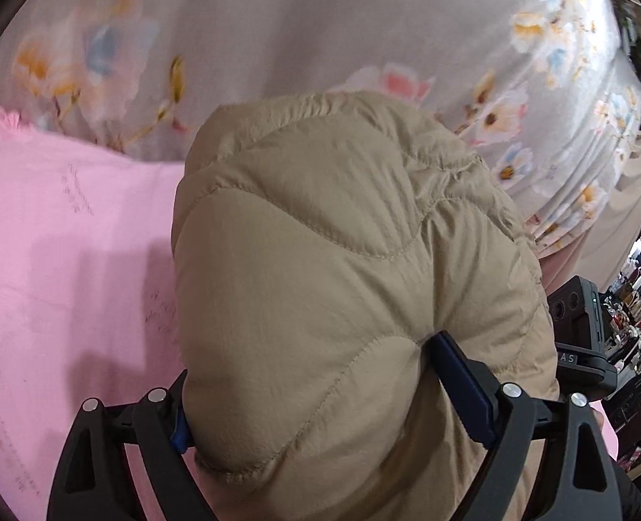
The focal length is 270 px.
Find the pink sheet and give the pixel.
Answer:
(69, 262)

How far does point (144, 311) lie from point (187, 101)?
0.284 meters

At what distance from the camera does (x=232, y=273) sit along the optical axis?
3.17 inches

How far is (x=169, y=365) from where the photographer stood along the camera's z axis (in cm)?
18.4

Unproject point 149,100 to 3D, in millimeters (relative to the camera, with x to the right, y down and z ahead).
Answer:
(-241, -222, 270)

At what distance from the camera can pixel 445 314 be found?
0.106 metres

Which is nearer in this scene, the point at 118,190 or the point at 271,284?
the point at 271,284

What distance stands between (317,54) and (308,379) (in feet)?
1.251

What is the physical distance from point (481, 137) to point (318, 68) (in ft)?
1.296

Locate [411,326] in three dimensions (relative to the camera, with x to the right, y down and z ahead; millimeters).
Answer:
(35, 26, 98)

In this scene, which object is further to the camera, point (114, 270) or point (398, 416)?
point (114, 270)

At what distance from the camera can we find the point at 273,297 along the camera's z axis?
0.078 metres

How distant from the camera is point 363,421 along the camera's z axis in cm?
7.9

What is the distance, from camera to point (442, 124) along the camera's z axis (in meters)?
0.432

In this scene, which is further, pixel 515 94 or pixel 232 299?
pixel 515 94

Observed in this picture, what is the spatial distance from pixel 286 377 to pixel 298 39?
0.376 metres

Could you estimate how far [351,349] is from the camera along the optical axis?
8.5cm

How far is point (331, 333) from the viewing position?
0.267 feet
